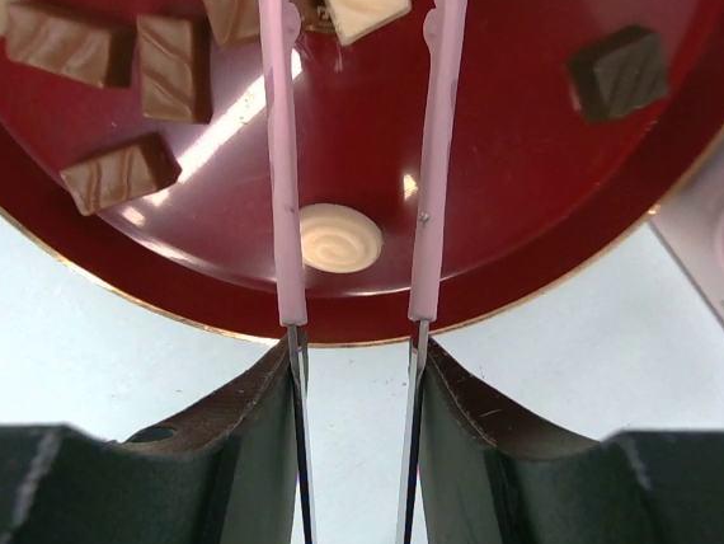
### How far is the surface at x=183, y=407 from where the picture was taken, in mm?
246 mm

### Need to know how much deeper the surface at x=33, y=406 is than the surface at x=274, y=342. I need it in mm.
44 mm

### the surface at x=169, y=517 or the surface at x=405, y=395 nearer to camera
the surface at x=169, y=517

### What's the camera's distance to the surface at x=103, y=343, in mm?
230 mm

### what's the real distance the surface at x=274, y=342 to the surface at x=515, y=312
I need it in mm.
110 mm

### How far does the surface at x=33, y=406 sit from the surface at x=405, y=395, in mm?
185 mm

